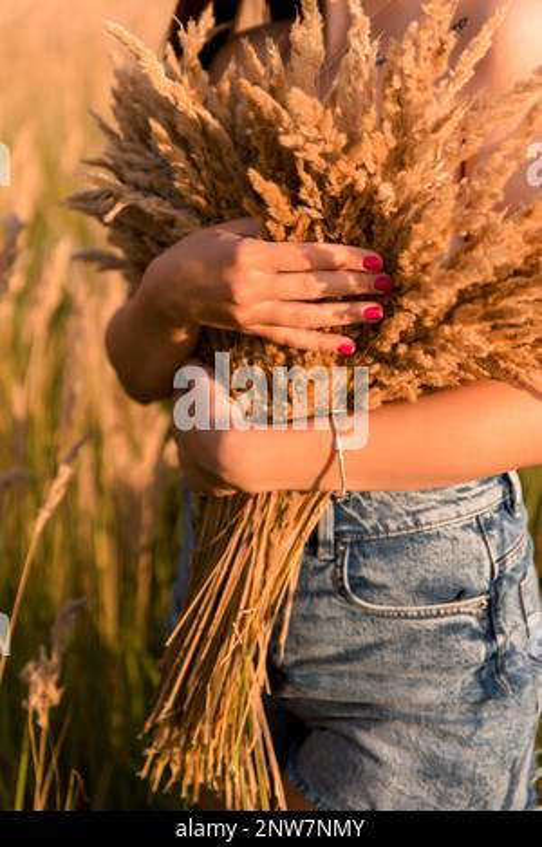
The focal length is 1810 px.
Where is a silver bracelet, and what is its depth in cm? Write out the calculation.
Position in the image: (340, 456)
Edges: (333, 409), (344, 497)
Size in pixels = √((344 − 333)² + (497 − 409)²) = 89 px
Real size ≈ 6.1 cm
Distance = focal length × real size ÷ size in pixels = 1810 × 6.1 ÷ 89 = 124.1 cm
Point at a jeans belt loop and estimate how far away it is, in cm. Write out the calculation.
Position in the image: (326, 533)
Edges: (324, 560), (331, 499)
Size in pixels = √((331 − 324)² + (560 − 499)²) = 61 px
Real size ≈ 4.4 cm
Distance = focal length × real size ÷ size in pixels = 1810 × 4.4 ÷ 61 = 130.6 cm
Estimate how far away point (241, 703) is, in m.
1.316
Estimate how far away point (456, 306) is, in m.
1.186
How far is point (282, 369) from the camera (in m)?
1.249
